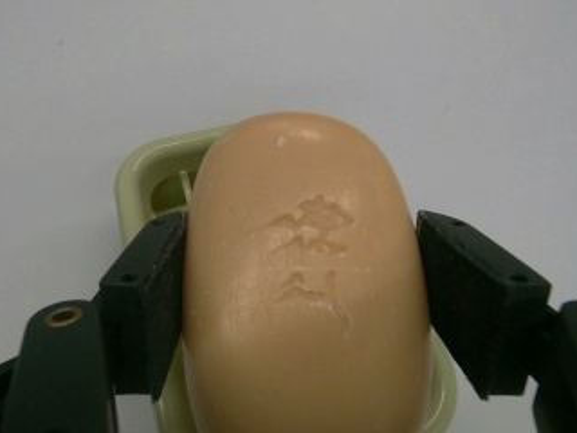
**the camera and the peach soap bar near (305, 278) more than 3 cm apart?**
Yes.

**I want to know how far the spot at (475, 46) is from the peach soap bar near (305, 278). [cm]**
22.3 cm.

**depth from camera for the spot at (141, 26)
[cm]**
21.8 cm.

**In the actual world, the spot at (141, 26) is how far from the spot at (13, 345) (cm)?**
17.8 cm.

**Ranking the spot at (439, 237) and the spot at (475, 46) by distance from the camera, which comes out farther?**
The spot at (475, 46).

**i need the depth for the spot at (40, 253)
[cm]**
14.9 cm.

